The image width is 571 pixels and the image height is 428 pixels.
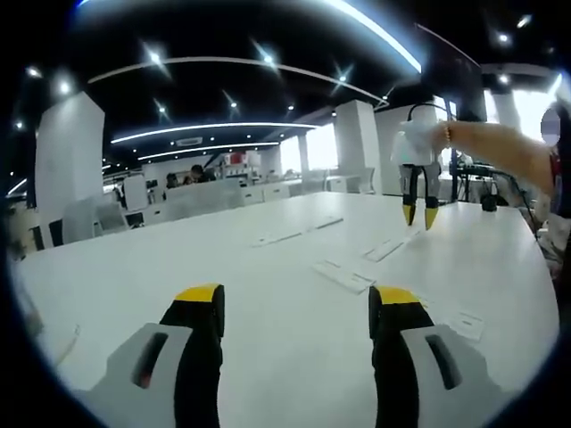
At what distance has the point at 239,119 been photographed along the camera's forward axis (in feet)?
14.73

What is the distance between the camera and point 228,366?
12.2cm

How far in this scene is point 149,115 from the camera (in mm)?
2904

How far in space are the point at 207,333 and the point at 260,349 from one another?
0.376 ft

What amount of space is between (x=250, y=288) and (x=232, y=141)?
19.177ft

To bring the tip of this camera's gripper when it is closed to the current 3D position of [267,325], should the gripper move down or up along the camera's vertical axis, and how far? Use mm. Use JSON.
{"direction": "down", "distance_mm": 78}

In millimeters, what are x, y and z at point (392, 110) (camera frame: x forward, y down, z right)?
(3799, -2550, 2478)

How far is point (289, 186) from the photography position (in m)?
2.87

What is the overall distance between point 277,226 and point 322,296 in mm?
416

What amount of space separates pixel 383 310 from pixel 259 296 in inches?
7.95

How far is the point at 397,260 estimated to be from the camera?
0.942 feet

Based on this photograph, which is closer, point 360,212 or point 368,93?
point 360,212

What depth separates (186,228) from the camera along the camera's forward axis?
2.429 feet

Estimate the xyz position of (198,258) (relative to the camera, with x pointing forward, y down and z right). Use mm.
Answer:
(401, 113, -228)

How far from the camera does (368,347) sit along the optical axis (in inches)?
5.17

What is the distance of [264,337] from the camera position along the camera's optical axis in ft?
0.54

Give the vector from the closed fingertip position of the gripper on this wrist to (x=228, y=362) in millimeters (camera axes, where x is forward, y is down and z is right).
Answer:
(2, 92, -59)

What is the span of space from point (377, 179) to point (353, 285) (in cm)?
420.0

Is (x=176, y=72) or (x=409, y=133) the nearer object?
(x=409, y=133)

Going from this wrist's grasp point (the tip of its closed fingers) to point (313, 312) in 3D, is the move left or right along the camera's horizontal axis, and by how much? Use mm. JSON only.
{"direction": "right", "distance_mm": 26}

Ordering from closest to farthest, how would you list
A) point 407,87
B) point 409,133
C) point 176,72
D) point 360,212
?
point 409,133 → point 360,212 → point 176,72 → point 407,87

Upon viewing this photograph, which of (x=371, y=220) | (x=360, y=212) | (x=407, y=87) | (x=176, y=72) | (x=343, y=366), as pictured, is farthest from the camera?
(x=407, y=87)

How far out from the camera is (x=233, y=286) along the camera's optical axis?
0.27 metres

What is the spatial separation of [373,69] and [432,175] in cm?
372.0

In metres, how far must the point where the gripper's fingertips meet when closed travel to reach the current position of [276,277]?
0.18

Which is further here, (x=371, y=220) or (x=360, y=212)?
(x=360, y=212)

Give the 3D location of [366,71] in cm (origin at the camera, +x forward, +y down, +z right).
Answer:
(269.3, -267.5, 138.8)
